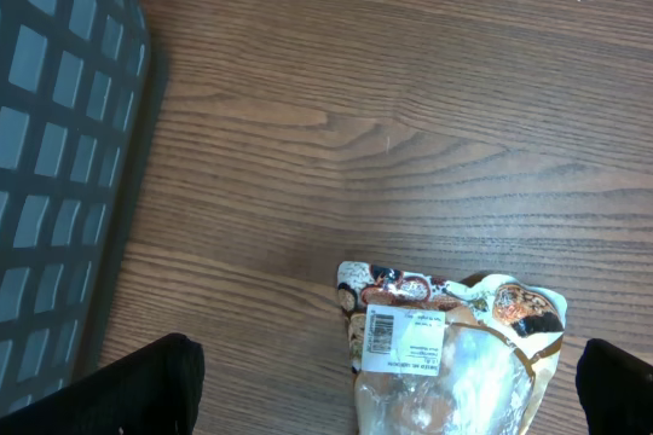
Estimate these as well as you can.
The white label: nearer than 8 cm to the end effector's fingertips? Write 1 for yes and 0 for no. 0
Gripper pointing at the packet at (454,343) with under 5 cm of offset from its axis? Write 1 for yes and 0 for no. 0
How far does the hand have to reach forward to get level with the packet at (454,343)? 12 cm
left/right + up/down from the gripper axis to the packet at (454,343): right: 4 cm; down: 11 cm
